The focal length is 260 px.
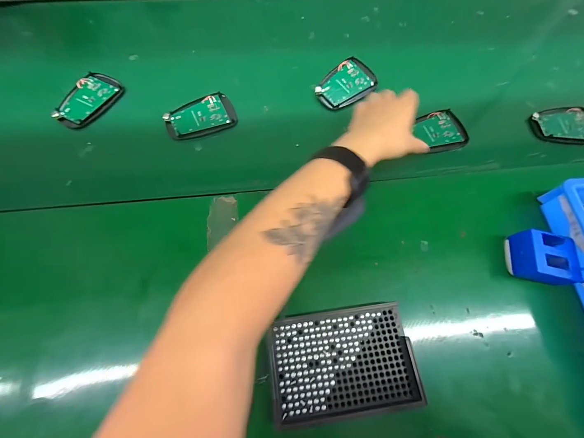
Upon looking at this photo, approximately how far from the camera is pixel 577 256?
283 mm

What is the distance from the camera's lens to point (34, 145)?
69.8 centimetres

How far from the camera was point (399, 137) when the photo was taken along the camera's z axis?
0.277 meters

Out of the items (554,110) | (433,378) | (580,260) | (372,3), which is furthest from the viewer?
(372,3)

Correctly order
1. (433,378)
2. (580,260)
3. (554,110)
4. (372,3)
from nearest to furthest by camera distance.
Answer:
(433,378), (580,260), (554,110), (372,3)

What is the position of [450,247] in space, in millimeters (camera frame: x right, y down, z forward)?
(192, 35, 314)

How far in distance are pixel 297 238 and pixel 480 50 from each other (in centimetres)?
53.4

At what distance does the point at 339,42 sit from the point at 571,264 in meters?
0.447

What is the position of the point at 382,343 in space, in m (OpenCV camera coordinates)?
(0.091, 0.124, 0.258)

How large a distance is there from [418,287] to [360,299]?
0.221 feet

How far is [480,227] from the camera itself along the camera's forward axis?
12.85 inches

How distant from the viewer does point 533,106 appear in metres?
0.407

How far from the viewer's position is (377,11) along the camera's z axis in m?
0.472

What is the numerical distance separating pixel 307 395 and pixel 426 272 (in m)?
0.185

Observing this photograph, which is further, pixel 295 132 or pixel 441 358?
pixel 295 132

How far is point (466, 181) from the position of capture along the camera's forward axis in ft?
1.126

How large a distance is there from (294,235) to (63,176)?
0.907 m

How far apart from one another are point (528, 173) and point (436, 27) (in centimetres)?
31.2

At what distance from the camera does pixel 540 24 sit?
1.536 ft

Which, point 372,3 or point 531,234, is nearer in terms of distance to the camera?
point 531,234

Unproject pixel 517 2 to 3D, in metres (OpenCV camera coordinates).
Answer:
(0.430, -0.412, 0.493)

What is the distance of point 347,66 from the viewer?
1.324 feet

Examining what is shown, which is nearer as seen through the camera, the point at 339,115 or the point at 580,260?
the point at 580,260
